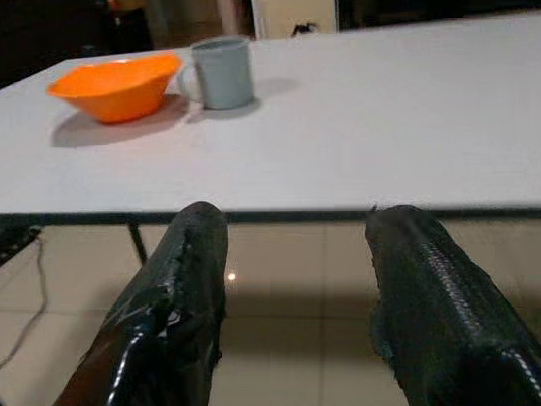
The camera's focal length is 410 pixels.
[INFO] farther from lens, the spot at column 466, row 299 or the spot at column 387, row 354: spot at column 387, row 354
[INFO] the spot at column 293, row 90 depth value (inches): 21.9
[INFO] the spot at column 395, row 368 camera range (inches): 3.2
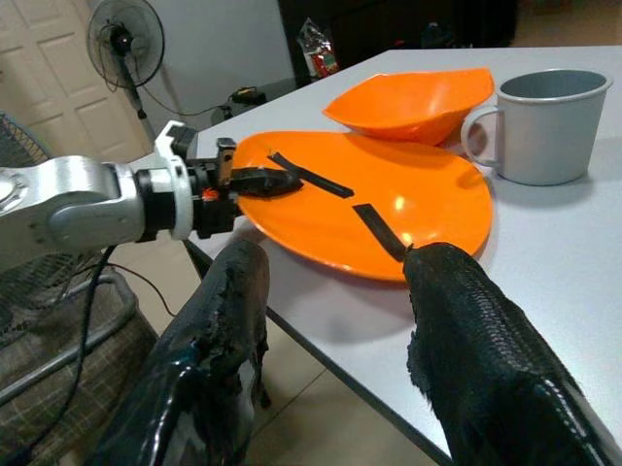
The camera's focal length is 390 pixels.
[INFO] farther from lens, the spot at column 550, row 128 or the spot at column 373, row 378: spot at column 550, row 128
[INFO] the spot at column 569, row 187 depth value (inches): 13.3
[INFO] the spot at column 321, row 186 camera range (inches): 14.7
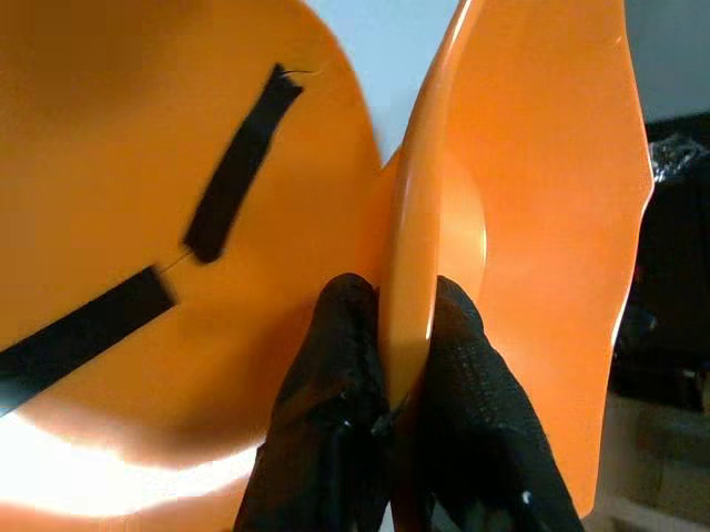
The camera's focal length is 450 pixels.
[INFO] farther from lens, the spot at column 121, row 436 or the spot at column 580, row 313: spot at column 580, row 313
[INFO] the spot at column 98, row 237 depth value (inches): 5.4
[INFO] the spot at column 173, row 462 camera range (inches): 5.6
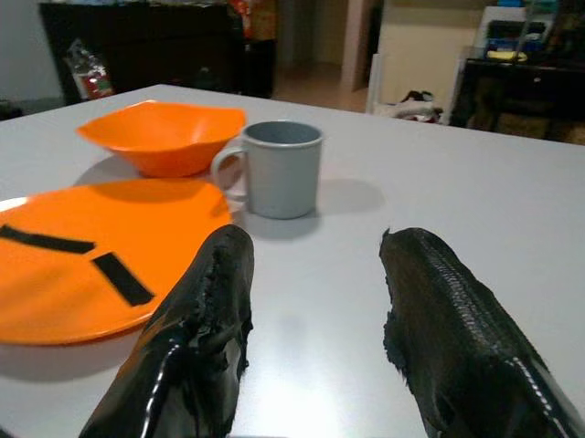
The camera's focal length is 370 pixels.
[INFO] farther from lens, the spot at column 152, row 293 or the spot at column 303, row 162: spot at column 303, row 162
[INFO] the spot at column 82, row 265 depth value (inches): 11.6
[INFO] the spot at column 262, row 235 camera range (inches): 13.6
